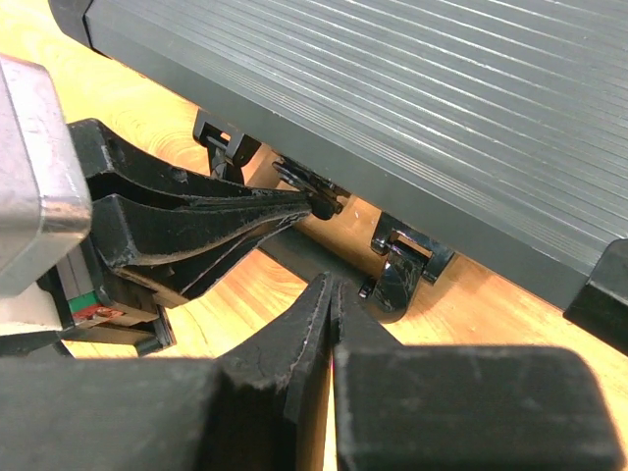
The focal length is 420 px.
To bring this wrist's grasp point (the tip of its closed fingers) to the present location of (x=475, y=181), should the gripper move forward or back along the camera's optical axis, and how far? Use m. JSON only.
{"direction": "back", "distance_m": 0.028}

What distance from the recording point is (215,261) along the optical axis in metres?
0.20

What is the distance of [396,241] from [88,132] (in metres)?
0.12

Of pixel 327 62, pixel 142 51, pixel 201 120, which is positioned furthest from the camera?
pixel 201 120

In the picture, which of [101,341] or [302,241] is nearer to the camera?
[101,341]

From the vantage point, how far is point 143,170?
154mm

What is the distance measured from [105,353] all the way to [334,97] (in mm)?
262

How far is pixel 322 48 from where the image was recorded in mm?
148

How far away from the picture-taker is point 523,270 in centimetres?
11.6

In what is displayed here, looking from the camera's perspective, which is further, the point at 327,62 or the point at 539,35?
the point at 327,62

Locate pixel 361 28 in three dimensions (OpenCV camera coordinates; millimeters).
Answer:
(17, -71, 142)

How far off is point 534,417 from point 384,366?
12mm

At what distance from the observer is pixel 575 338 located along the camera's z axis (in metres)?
0.19

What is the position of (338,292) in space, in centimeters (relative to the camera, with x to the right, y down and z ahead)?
(0.7, 1.6, 12.1)

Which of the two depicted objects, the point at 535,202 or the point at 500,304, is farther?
the point at 500,304

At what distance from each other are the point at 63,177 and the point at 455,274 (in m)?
0.18

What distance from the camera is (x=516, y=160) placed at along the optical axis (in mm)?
117

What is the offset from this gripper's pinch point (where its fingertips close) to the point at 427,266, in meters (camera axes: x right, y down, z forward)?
(0.041, -0.004, 0.026)

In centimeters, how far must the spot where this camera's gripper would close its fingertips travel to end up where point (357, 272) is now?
7.0

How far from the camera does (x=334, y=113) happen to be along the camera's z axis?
14.4 centimetres

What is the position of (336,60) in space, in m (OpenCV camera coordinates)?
(0.008, -0.061, 0.145)

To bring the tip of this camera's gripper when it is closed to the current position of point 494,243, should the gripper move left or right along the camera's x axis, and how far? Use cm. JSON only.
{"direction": "right", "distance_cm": 4.6}

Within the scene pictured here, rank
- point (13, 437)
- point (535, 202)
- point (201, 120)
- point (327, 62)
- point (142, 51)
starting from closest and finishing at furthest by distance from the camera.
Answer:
point (13, 437), point (535, 202), point (327, 62), point (142, 51), point (201, 120)

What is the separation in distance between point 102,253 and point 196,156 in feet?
0.59

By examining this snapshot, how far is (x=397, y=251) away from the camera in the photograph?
183 mm

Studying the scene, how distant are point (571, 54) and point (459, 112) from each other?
0.112ft

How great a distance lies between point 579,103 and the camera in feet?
0.36
